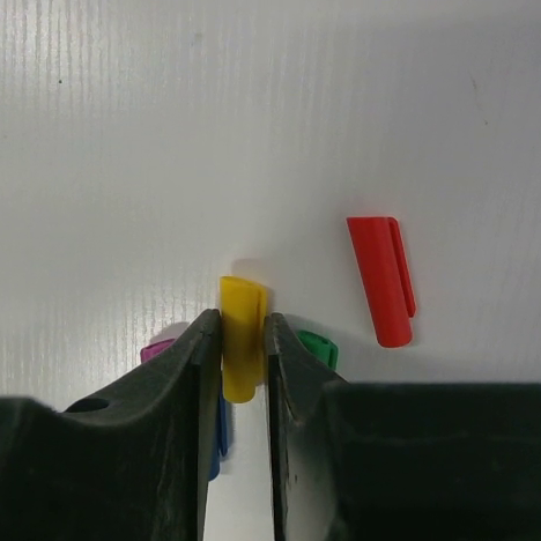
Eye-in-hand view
Tell me whether the yellow cap seen at [243, 297] is left or right of the red cap seen at [376, 235] in the image.
Left.

Is the red cap seen at [376, 235] too wide to fit between gripper fingers opened all the way to 4cm?
Nope.

